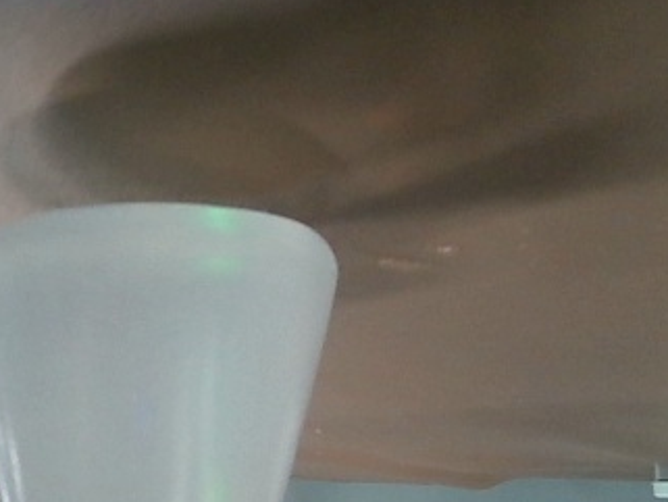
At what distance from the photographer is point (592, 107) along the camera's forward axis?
0.127 metres

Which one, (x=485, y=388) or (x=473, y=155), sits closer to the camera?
(x=473, y=155)

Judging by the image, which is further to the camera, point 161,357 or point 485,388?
point 485,388

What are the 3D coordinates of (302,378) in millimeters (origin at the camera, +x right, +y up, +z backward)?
(-6, -22, -138)

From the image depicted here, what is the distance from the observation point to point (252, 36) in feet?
0.366

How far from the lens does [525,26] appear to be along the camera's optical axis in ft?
0.354

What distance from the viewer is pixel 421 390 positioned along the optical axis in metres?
0.368

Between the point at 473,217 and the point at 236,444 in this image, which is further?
the point at 473,217

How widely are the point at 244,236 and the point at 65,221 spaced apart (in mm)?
27

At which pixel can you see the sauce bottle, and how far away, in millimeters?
(148, 494), 118 millimeters

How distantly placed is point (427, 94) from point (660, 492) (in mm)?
540

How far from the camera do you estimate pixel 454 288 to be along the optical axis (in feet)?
0.709

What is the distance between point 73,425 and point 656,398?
11.32 inches

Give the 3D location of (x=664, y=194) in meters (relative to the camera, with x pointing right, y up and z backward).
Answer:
(0.058, 0.010, -0.155)

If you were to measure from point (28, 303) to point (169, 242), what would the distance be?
0.025m

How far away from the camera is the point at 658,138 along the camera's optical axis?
134mm

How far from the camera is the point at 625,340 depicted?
0.849 ft

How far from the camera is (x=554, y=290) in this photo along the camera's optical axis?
213mm
